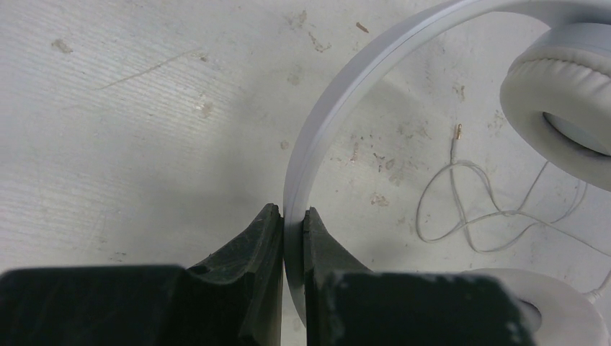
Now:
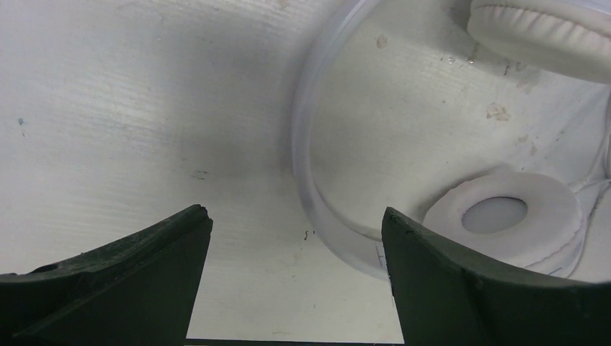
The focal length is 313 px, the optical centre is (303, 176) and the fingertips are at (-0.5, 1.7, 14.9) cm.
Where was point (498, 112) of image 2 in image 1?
[380, 199]
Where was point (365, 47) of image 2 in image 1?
[272, 148]
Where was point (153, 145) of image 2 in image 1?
[73, 228]
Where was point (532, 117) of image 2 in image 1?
[404, 203]
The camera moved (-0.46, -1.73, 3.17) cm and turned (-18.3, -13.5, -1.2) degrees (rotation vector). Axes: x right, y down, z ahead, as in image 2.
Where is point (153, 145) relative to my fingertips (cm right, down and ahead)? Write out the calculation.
Same point in image 1: (73, 228)
Lens distortion: small
Corrected for the turn = (73, 228) rotated by (18.3, 13.5, 1.2) degrees = (172, 123)
Disparity in y = 123 - 145 = -22 px
Pixels from centre = 123 - 176 = -53 px
Depth = (focal length * move down - pixels from centre * move ahead) / disparity = (313 * (-1.73) - (-53) * 3.17) / (-22) = (-541.49 - (-168.01)) / (-22) = -373.48 / (-22) = 17.0 cm
Right of the camera = (x - centre x) * depth / focal length = (153 - 303) * 17.0 / 313 = -8.1 cm
Down from the camera = (y - centre y) * depth / focal length = (145 - 176) * 17.0 / 313 = -1.7 cm
Offset = (right, down, depth) - fingertips = (-8.1, -1.7, 17.0) - (-0.5, 1.7, 14.9) = (-7.6, -3.4, 2.1) cm
Would the fingertips close on that exact spot? no
